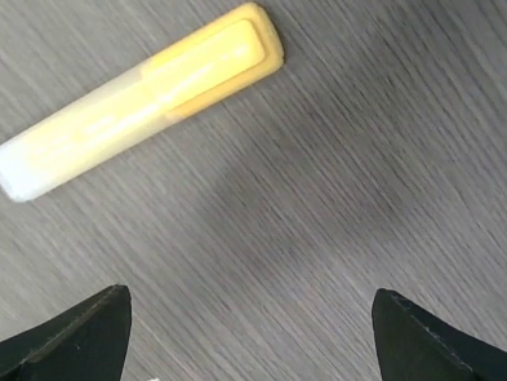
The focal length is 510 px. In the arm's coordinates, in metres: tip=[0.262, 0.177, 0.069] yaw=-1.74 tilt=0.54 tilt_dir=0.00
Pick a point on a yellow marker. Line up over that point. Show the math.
Yellow marker: pixel (235, 51)
Going straight down, the gripper lands at: (266, 235)
Offset right in the image: about -0.009 m
Offset up in the image: about 0.069 m
Image right, in the arm's axes = (cos(yaw), sin(yaw)) = (cos(-1.74), sin(-1.74)) = (-0.168, -0.986)
Image up, in the arm's axes = (-sin(yaw), cos(yaw)) = (0.986, -0.168)
Move = offset right * image right + offset up * image up = -0.009 * (-0.168, -0.986) + 0.069 * (0.986, -0.168) = (0.070, -0.003) m
New position = tip + move = (0.262, 0.177) + (0.070, -0.003) = (0.332, 0.174) m
Distance to move = sqrt(0.070^2 + (-0.003)^2) = 0.070 m
Lined up to begin with (within 0.02 m)? 0.070 >= 0.02, so no
